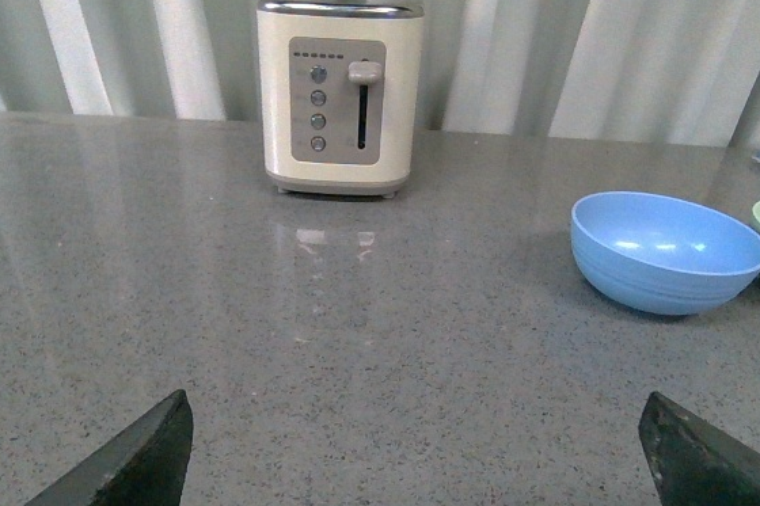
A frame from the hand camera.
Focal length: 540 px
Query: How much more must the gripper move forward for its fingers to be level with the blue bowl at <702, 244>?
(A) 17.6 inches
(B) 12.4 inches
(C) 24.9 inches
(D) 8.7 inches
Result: (B)
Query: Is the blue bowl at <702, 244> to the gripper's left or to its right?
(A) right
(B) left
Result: (A)
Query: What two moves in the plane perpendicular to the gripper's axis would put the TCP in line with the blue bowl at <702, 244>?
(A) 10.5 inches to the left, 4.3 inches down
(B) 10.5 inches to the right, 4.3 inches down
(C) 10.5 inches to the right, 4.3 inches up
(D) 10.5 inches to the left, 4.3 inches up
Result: (B)
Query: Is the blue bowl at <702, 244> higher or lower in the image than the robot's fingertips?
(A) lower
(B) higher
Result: (B)
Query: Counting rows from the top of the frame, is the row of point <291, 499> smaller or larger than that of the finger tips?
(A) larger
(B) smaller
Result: (A)
